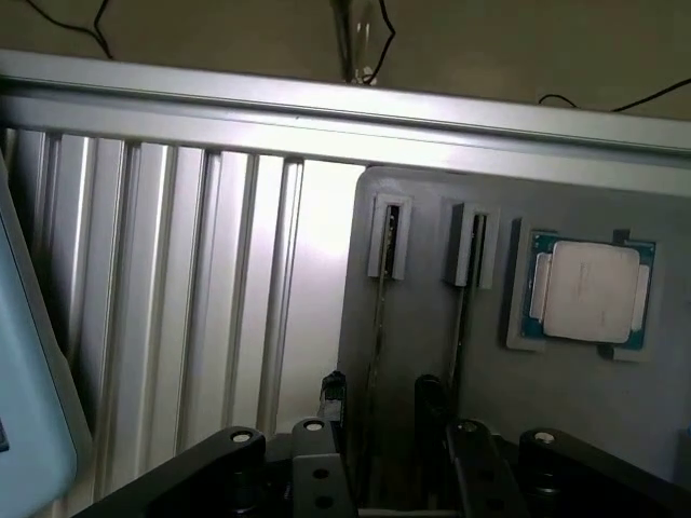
Find out if the ram at pixel (x=378, y=324) is farther than 0.09 metres from the camera
Return a boolean.
Answer:
true
Range to the square silver processor chip at pixel (x=590, y=291)?
Answer:
about 0.178 metres
Depth estimate for the grey holder at pixel (x=425, y=201), please.
Answer:
about 0.192 metres
Is pixel (x=108, y=317) nearer than 0.35 metres to the camera or not? Return a boolean.
Answer:
true
How far off is pixel (x=385, y=404) from whoever took this picture?
Answer:
about 0.194 metres
